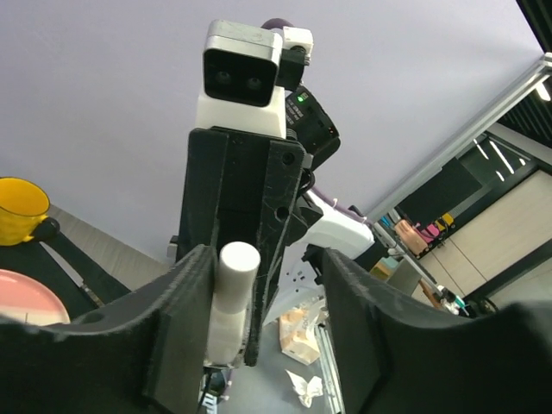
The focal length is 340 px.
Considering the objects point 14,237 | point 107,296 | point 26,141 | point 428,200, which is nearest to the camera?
point 14,237

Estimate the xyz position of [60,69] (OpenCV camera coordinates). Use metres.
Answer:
(-0.402, -0.259, 0.623)

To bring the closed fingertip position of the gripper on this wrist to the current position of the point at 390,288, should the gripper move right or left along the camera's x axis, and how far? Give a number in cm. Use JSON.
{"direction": "right", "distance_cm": 3.4}

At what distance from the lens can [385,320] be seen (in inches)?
2.57

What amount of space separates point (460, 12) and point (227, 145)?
707mm

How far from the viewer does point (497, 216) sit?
414.6 cm

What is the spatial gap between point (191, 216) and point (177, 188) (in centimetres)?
62.1

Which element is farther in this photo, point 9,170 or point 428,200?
point 428,200

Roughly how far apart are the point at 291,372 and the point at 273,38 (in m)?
0.869

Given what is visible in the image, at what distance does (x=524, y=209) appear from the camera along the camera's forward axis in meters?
3.966

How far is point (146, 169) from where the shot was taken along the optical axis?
2.448 feet

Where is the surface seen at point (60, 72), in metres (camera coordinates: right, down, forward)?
(-0.404, -0.254, 0.626)

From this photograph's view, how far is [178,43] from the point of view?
625 millimetres

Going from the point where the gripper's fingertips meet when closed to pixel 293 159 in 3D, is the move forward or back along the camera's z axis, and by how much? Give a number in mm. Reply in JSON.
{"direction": "forward", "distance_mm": 53}

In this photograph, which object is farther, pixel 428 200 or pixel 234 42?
pixel 428 200

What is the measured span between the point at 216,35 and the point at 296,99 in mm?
110

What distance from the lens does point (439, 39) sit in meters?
0.688

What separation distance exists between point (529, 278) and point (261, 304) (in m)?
4.477

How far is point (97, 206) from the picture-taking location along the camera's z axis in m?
0.775

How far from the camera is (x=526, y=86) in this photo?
0.754 m

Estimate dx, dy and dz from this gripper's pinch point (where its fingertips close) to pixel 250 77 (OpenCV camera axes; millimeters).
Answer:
(-12, -95, 48)

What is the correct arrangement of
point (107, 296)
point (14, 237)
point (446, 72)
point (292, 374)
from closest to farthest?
point (14, 237)
point (107, 296)
point (446, 72)
point (292, 374)

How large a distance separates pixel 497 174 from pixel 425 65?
4461 millimetres

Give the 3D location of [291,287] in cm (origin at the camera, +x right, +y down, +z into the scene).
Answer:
(2.4, 13.4, 57.6)

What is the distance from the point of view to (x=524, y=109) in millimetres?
3916

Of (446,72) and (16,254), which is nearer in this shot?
(16,254)

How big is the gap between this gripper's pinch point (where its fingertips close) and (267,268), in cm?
3.5
